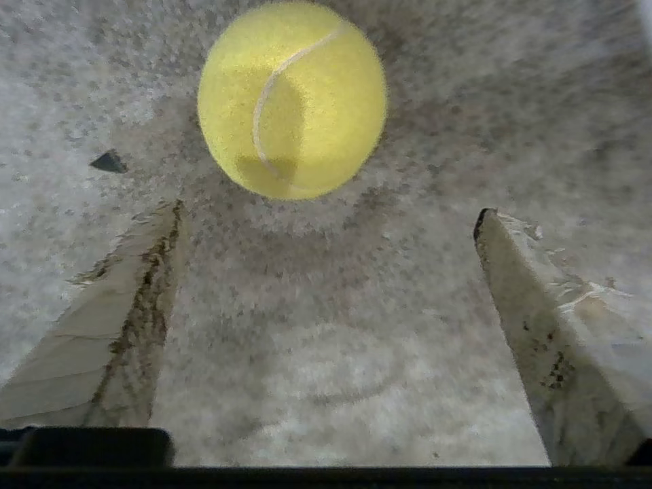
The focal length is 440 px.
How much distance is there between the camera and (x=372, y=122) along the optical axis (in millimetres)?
147

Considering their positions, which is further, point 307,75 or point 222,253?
point 222,253

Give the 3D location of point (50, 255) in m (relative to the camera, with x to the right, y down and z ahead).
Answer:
(-0.150, 0.006, 0.227)

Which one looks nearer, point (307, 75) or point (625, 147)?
point (307, 75)

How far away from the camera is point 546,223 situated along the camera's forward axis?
0.704 ft

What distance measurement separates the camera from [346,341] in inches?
10.02

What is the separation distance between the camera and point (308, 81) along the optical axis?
0.13 metres

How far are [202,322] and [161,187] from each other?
0.09 meters

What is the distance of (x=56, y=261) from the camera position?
0.752ft

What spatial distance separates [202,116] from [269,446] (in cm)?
24.4

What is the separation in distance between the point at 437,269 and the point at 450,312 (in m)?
0.03

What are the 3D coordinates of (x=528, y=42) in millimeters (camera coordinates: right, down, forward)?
(79, -79, 175)

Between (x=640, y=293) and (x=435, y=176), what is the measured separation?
0.425ft

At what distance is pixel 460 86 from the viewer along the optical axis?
0.603 feet

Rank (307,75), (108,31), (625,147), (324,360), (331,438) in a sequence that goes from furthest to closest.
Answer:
(331,438) → (324,360) → (625,147) → (108,31) → (307,75)

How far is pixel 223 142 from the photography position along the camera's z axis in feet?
0.48

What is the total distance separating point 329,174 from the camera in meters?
0.15

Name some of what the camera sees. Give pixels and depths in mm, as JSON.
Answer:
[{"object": "ball", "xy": [292, 101], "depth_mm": 132}]
